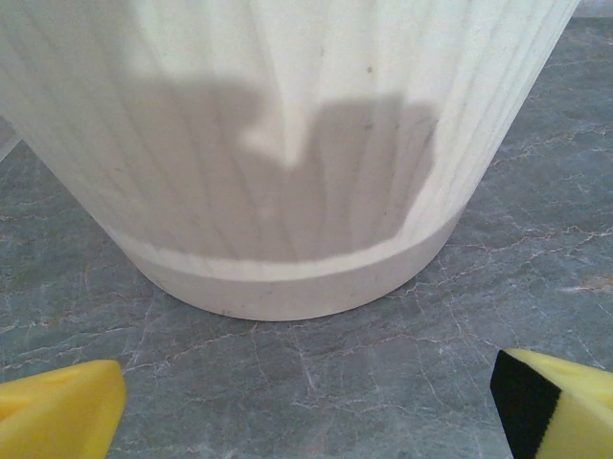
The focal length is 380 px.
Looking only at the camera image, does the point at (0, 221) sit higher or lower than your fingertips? higher
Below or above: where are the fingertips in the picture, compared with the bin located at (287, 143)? below
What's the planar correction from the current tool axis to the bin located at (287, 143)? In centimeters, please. left by 0.5 and up by 5.1
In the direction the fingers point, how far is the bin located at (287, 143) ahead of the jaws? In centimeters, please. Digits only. 2.3
